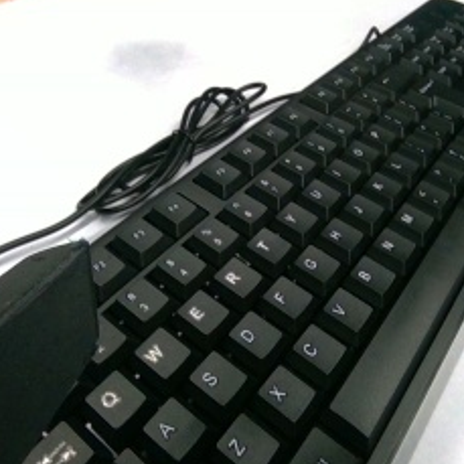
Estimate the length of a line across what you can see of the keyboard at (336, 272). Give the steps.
True size ≈ 12.9 cm
Opposite edges: (167, 188), (455, 332)
Apparent size = √((455 - 167)² + (332 - 188)²) = 322 px
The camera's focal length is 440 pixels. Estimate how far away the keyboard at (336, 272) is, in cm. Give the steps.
Depth = focal length · true size / apparent size = 440 · 12.9 / 322 = 17.6 cm
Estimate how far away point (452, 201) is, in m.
0.203
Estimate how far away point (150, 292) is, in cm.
15.4
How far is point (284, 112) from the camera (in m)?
0.232
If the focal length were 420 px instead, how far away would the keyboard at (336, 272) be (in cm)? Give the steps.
Depth = focal length · true size / apparent size = 420 · 12.9 / 322 = 16.8 cm
